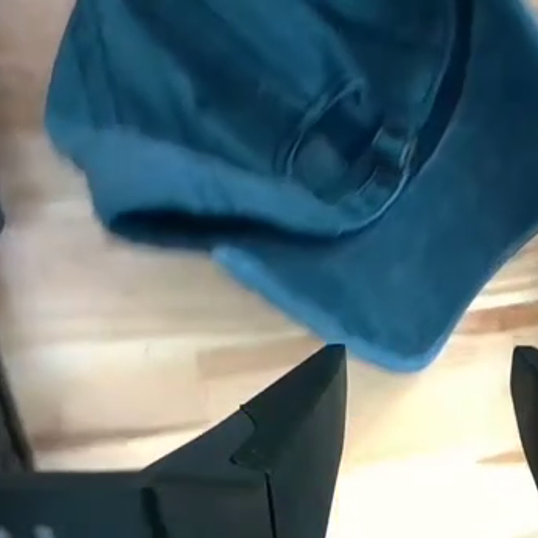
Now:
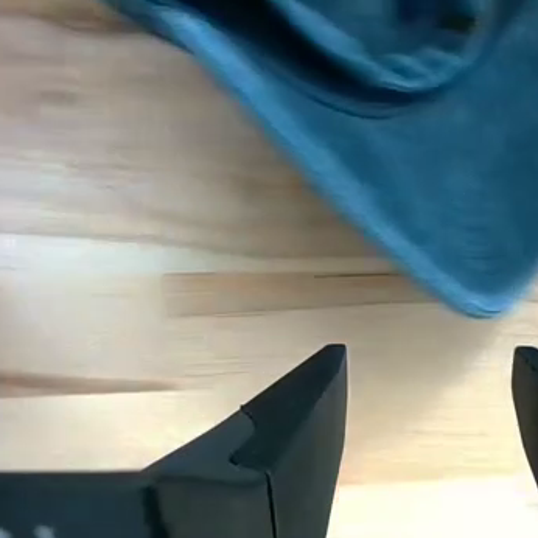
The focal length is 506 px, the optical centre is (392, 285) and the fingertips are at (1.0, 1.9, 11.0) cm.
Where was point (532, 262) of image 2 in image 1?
[450, 322]
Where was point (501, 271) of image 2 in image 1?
[428, 335]
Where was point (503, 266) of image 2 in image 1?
[429, 331]
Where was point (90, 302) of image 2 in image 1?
[146, 377]
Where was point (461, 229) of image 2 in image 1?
[398, 313]
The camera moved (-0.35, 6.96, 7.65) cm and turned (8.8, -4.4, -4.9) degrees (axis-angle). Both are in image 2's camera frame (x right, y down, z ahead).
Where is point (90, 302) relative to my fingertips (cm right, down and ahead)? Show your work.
Match in image 1: (146, 377)
Lens distortion: small
With the camera's turn undone = (146, 377) rotated by (-8.8, 4.4, 4.9) degrees = (174, 435)
Disparity in y = 435 − 302 = 133 px
Pixels from centre = 435 − 285 = 150 px
Depth = (focal length × move down − pixels from centre × move ahead) ÷ disparity = (506 × 6.96 − 150 × 7.65) ÷ 133 = (3521.76 − 1147.5) ÷ 133 = 2374.26 ÷ 133 = 17.9 cm
Right of the camera = (x − centre x) × depth ÷ focal length = (90 − 392) × 17.9 ÷ 506 = -10.7 cm
Down from the camera = (y − centre y) × depth ÷ focal length = (302 − 285) × 17.9 ÷ 506 = 0.6 cm
Offset = (right, down, depth) − fingertips = (-10.7, 0.6, 17.9) − (1.0, 1.9, 11.0) = (-11.7, -1.3, 6.9) cm
Would closing now pinch that exact spot? no
